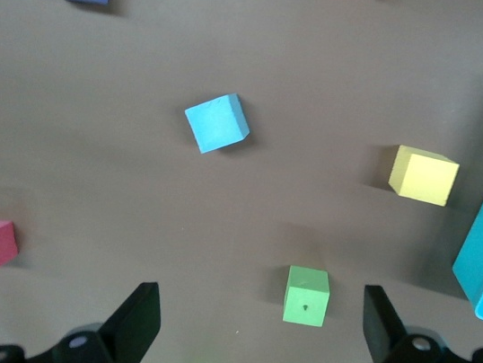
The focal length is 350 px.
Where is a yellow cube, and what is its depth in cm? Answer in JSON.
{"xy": [422, 175], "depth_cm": 44.8}
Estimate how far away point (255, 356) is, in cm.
60.6
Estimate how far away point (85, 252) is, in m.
0.568
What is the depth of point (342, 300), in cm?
57.1
